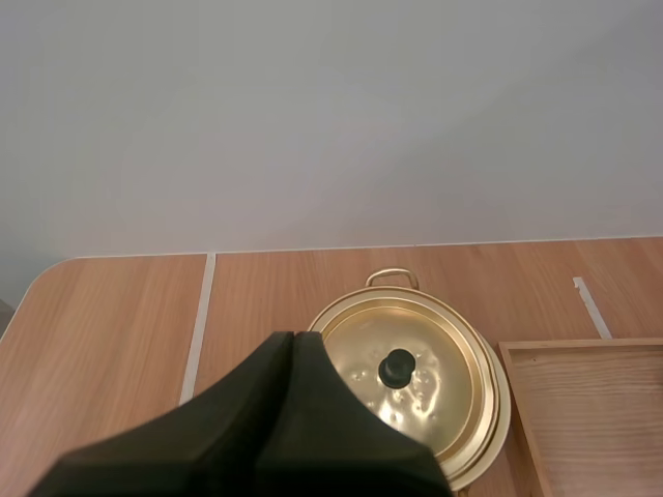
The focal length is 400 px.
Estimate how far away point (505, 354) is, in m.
0.403
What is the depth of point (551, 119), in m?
0.381
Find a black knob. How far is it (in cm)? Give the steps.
Location: (397, 367)
Opposite edges: (385, 384), (411, 354)
Size in the image = sqrt((411 - 385)^2 + (384 - 354)^2) = 40 px
Real size ≈ 3.3 cm
Distance from the camera = focal length * real size / size in the image = 400 * 3.3 / 40 = 33.0 cm
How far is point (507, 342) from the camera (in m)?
0.411
